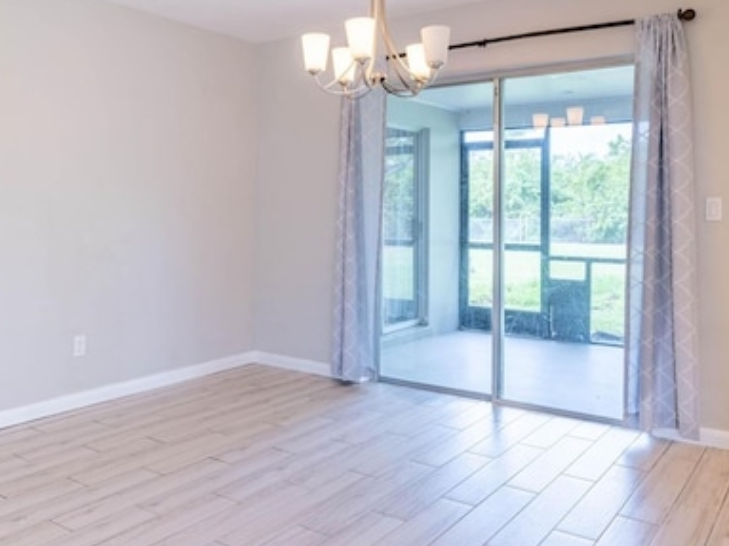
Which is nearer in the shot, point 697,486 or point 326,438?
point 697,486

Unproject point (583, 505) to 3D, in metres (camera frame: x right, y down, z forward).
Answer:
(0.94, 1.00, 2.91)

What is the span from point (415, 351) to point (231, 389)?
1381 mm

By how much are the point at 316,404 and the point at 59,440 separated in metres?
1.57

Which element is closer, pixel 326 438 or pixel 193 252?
pixel 326 438

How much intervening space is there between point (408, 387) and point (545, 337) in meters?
1.07

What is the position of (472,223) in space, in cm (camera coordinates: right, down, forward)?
(74, -34, 459)

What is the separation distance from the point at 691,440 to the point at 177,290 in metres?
3.44

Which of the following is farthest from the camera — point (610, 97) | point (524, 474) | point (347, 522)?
point (610, 97)

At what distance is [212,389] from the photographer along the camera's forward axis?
4699 millimetres

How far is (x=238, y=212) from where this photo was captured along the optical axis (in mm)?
5318

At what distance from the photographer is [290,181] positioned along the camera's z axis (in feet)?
17.3

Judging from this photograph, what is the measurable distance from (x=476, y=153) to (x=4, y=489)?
338 centimetres

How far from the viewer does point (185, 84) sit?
4.78 m

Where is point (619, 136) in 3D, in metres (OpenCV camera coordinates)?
(1.50, -0.81, 3.99)

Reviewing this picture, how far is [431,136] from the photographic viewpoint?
15.8 ft

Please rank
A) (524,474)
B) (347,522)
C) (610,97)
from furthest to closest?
(610,97)
(524,474)
(347,522)

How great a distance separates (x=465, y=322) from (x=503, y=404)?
0.62 m

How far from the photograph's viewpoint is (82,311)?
4177 millimetres

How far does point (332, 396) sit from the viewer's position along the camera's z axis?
456 centimetres

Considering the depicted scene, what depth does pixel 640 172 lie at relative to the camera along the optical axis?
3.80 m

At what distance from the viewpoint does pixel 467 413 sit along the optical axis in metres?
4.24

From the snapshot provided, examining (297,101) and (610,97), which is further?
(297,101)
